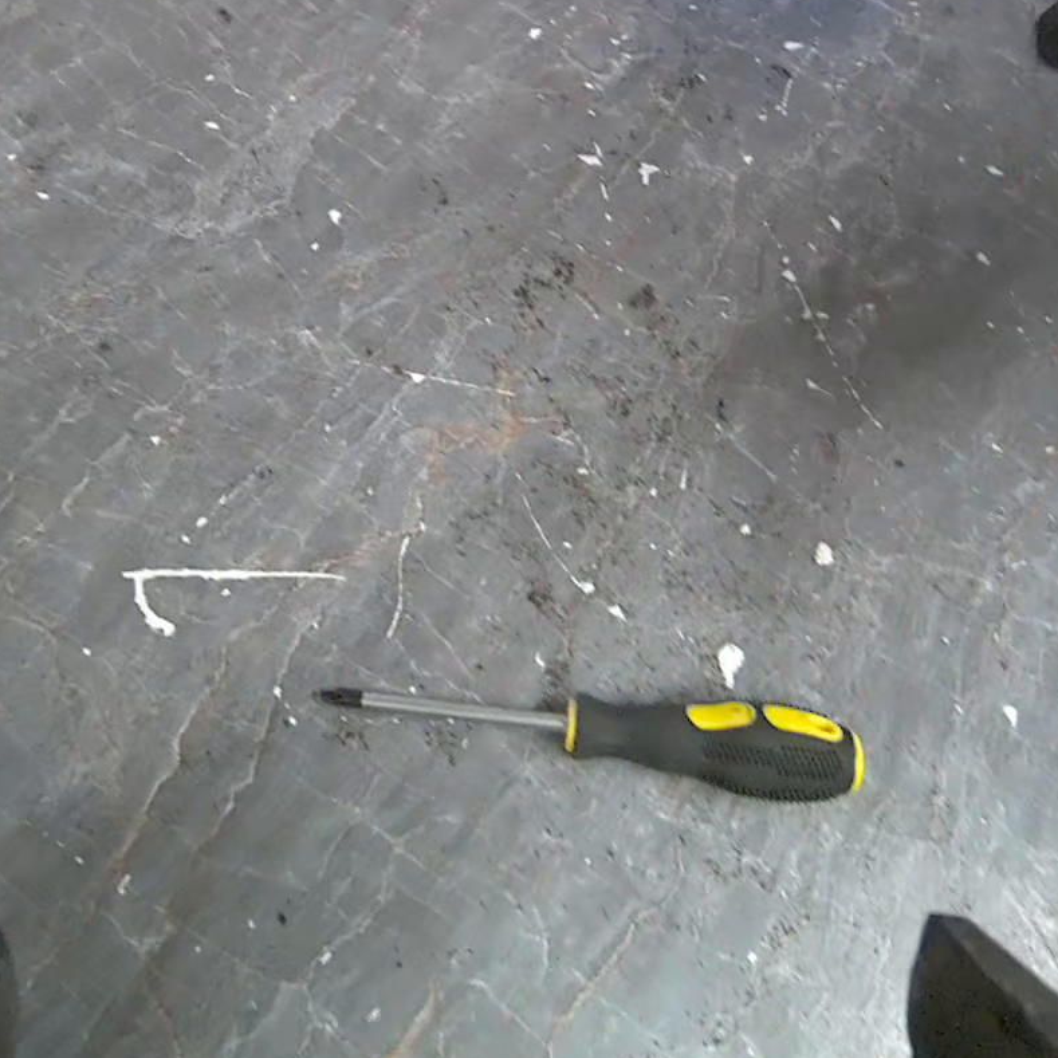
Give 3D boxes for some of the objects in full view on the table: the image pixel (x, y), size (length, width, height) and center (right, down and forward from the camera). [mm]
black yellow screwdriver: [740, 747]; [156, 22, 26]; [18, 52, 275] mm

